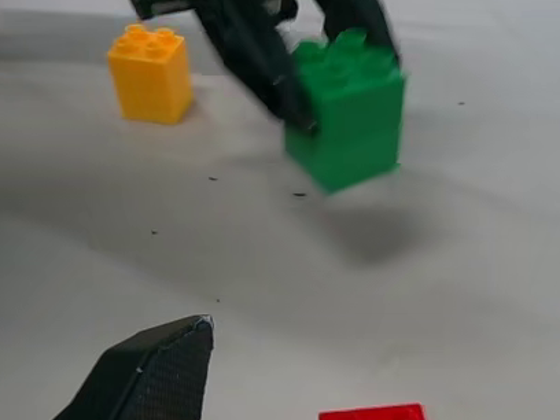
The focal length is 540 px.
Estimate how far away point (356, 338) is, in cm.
20.5
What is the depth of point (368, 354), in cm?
20.0
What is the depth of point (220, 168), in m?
0.263
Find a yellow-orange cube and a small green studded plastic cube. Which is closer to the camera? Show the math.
Yellow-orange cube: pixel (146, 61), depth ≈ 26.5 cm
Small green studded plastic cube: pixel (353, 80), depth ≈ 18.8 cm
Compare the depths: 18.8 < 26.5
Closer: small green studded plastic cube
